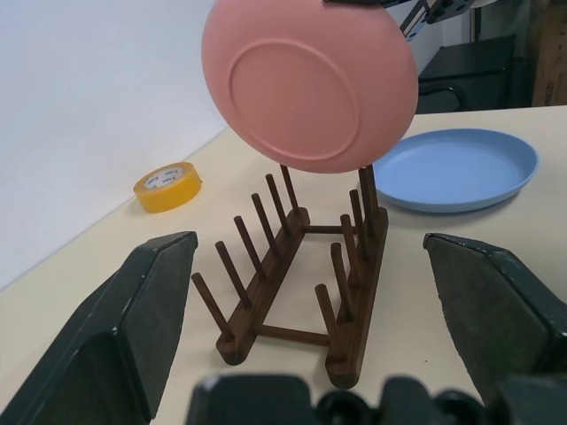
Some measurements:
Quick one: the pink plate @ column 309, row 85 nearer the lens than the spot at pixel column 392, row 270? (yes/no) yes
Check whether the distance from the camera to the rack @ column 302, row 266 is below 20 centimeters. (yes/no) no
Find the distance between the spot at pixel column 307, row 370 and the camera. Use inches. I'd estimate 10.5 inches.
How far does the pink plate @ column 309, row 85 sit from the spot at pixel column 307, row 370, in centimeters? I get 20.9 centimeters.
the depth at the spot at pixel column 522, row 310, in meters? 0.065 meters or so.
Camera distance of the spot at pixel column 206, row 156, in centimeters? Close to 72.0 centimeters.
